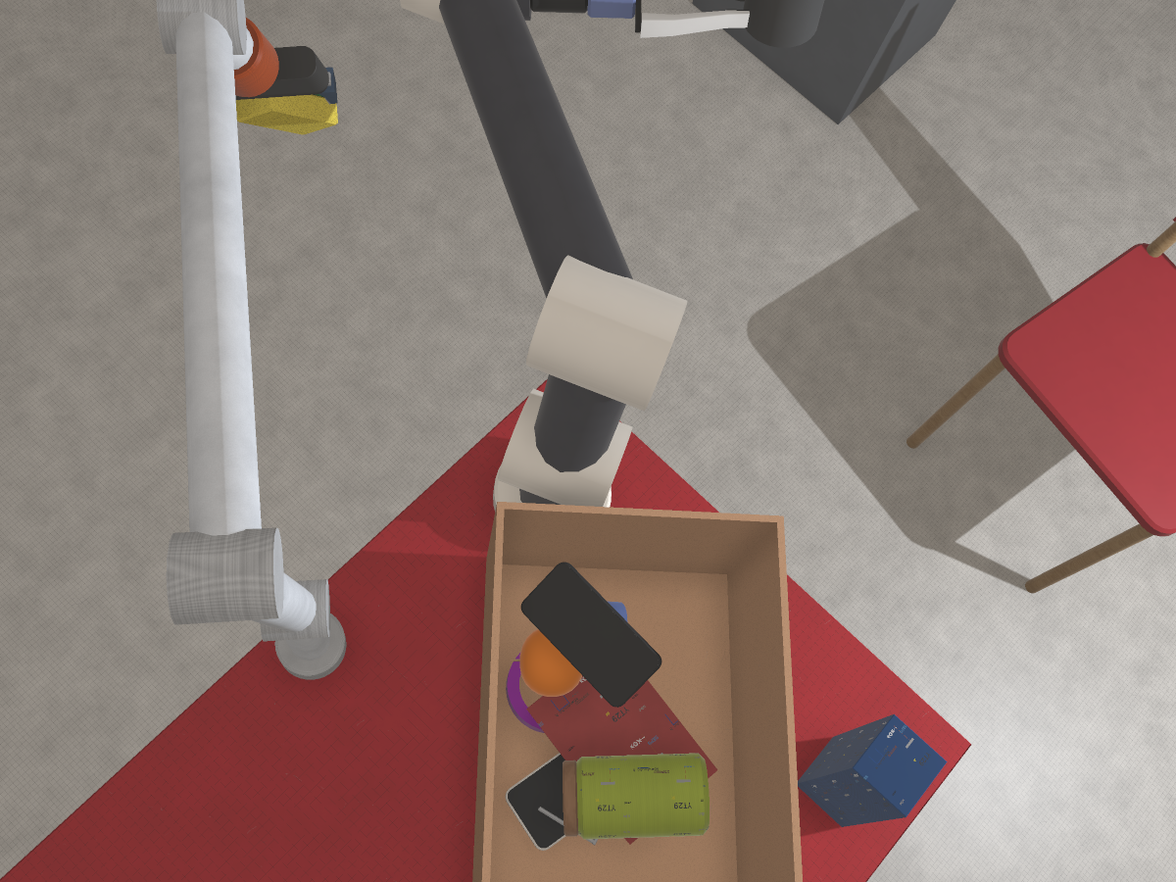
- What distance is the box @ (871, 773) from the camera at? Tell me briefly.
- From the lens, the box @ (871, 773) is about 3.8 feet away.
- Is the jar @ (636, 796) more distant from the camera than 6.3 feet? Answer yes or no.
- No
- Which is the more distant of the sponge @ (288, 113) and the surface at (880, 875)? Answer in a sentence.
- Out of the sponge @ (288, 113) and the surface at (880, 875), the one further from the camera is the surface at (880, 875).
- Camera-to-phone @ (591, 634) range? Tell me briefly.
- From the lens, the phone @ (591, 634) is about 4.0 feet away.
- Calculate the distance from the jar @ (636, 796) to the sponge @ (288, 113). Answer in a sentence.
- The vector from the jar @ (636, 796) to the sponge @ (288, 113) has a length of 2.6 feet.
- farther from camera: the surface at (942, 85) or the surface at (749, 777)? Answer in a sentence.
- Between the surface at (942, 85) and the surface at (749, 777), the more distant from the lens is the surface at (942, 85).
